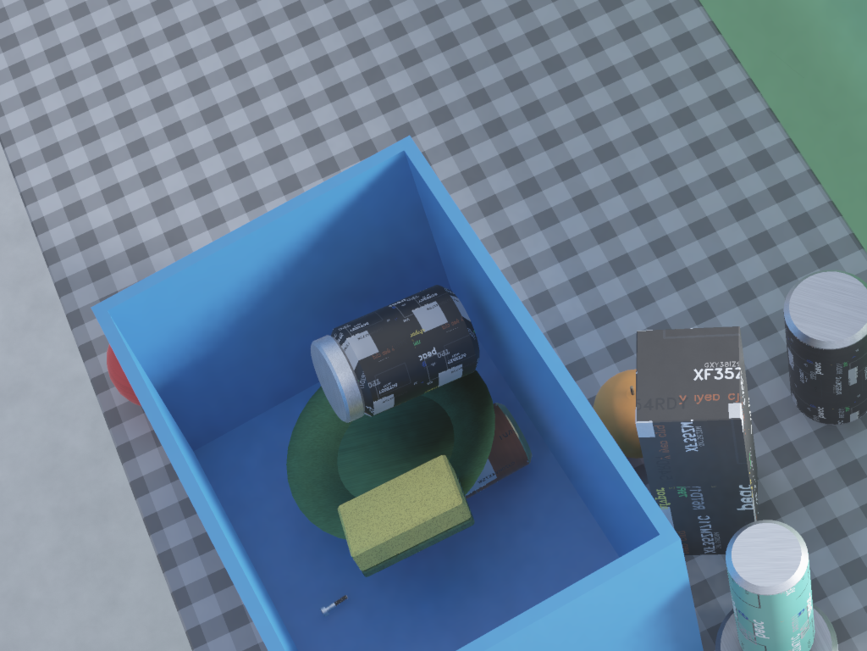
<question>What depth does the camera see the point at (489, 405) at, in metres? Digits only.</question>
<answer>1.55</answer>
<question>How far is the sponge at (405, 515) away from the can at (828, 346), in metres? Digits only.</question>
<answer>0.32</answer>
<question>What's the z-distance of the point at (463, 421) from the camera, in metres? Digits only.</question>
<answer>1.56</answer>
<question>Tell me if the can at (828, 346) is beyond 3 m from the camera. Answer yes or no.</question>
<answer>no</answer>
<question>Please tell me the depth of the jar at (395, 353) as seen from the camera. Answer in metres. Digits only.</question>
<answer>1.51</answer>
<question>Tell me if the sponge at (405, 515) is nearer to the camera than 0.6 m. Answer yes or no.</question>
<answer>no</answer>
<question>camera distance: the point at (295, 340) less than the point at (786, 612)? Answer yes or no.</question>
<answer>no</answer>
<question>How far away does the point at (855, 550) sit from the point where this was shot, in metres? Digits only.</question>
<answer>1.53</answer>
